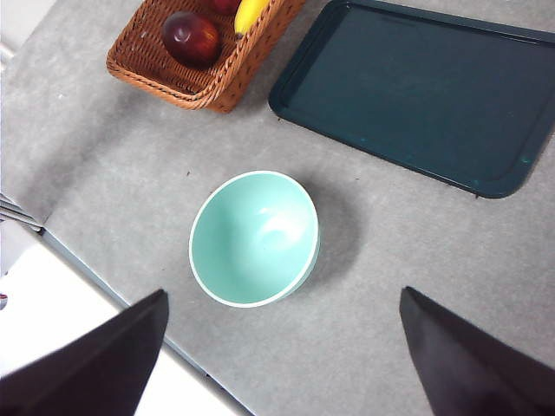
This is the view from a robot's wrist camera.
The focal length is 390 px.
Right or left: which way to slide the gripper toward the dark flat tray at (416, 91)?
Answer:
Right.
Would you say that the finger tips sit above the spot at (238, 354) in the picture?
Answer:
Yes.
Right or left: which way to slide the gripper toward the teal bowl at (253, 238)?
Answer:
Left.
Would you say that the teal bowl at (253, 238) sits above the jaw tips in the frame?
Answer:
Yes.
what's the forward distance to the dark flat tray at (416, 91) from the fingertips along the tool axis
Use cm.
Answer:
Roughly 29.0 cm.
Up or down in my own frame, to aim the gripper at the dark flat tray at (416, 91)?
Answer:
Up.
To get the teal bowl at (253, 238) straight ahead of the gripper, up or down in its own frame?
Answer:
Down.
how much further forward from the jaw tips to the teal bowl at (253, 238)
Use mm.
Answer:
Roughly 246 mm.
